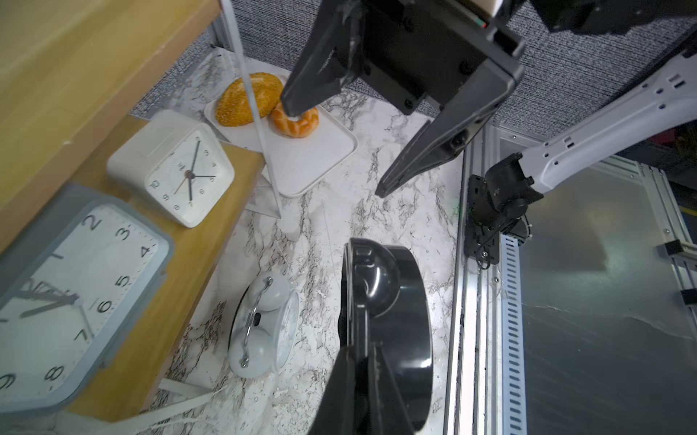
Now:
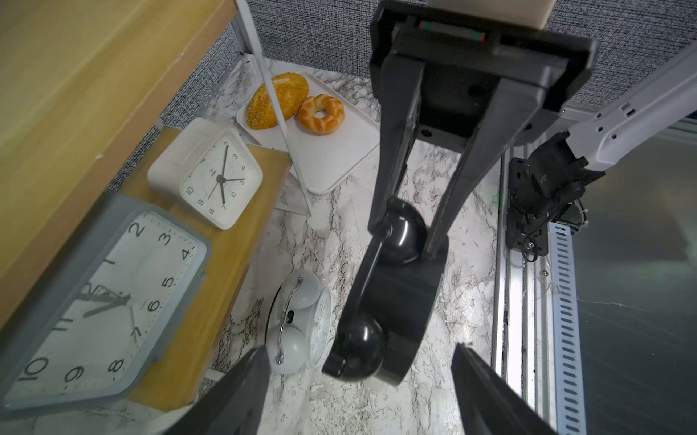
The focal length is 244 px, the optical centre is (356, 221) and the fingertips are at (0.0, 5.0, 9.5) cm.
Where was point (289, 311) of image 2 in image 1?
[256, 313]
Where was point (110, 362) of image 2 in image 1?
[47, 369]
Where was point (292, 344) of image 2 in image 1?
[258, 347]
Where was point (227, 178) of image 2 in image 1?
[196, 174]
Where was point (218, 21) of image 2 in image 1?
[203, 18]
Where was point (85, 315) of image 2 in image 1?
[22, 316]
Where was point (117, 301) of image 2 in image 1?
[63, 300]
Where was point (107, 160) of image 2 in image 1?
[75, 148]
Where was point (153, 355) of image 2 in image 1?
[101, 361]
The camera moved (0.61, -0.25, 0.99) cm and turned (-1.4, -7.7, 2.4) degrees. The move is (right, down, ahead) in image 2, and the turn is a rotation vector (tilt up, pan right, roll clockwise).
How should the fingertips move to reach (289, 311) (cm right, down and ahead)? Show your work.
In image 1: (256, 313)
Lens distortion: small
Corrected for the turn = (256, 313) rotated by (1.4, 7.7, -2.4) degrees = (297, 306)
Parallax in x = 297 − 289 = 8 px, too small to triangulate
Depth ≈ 30.0 cm
Right of the camera ≈ -8.2 cm
Down from the camera ≈ 10.4 cm
Offset = (right, down, depth) − fingertips = (-8.2, 10.4, 30.0) − (0.0, 5.0, 9.5) = (-8.2, 5.4, 20.5) cm
Would the fingertips close on that exact spot? no
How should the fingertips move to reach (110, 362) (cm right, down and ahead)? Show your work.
In image 1: (47, 369)
Lens distortion: small
Corrected for the turn = (47, 369) rotated by (1.4, 7.7, -2.4) degrees = (129, 352)
Parallax in x = 129 − 110 = 19 px
Pixels from centre = 129 − 356 = -227 px
Depth = (focal length × move right − pixels from centre × move ahead) / parallax = (244 × 0.61 − (-227) × 0.99) / 19 = (148.84 − (-224.73)) / 19 = 373.57 / 19 = 19.7 cm
Right of the camera ≈ -20.0 cm
Down from the camera ≈ 10.7 cm
Offset = (right, down, depth) − fingertips = (-20.0, 10.7, 19.7) − (0.0, 5.0, 9.5) = (-20.0, 5.7, 10.2) cm
Would the fingertips close on that exact spot? no
